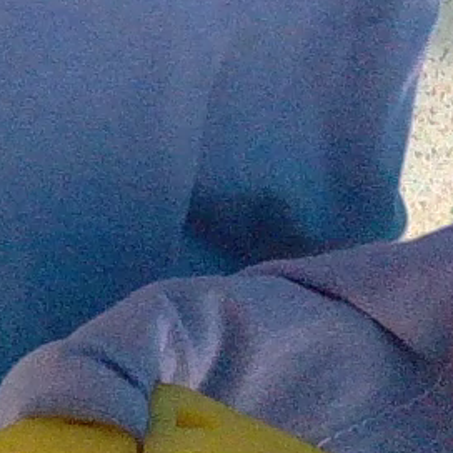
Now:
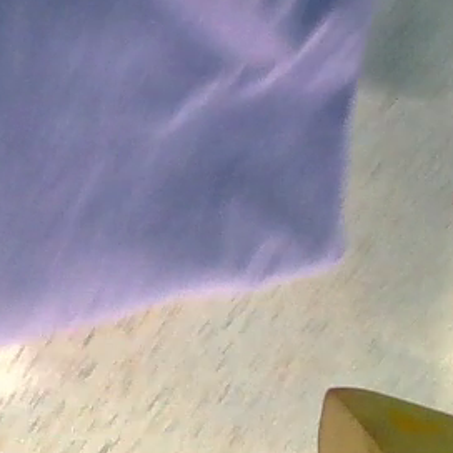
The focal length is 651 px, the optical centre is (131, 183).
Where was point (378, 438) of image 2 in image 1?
on the gripper
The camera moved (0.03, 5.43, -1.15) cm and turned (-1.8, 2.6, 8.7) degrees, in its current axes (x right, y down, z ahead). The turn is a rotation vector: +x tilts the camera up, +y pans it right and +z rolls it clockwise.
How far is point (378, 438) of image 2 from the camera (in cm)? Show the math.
In image 1: it moves with the camera, so can't triangulate
Estimated depth ~ 7.3 cm
